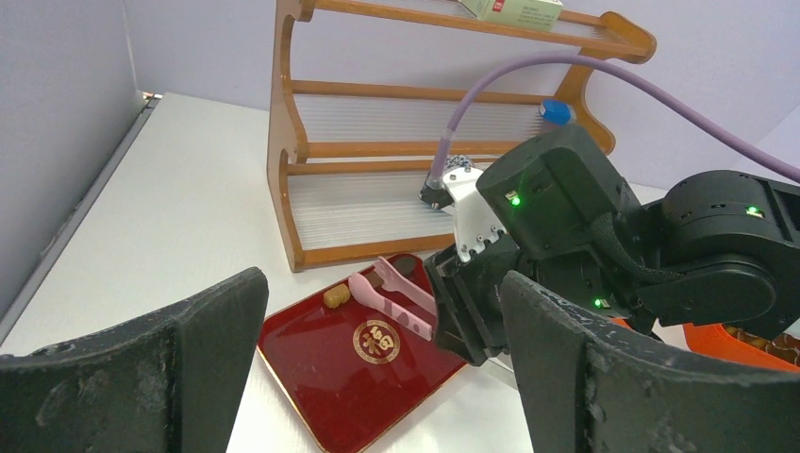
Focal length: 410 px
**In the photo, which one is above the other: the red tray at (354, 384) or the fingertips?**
the fingertips

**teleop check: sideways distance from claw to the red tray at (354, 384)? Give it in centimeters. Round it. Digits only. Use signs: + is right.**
-4

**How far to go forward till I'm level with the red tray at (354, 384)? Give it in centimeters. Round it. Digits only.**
6

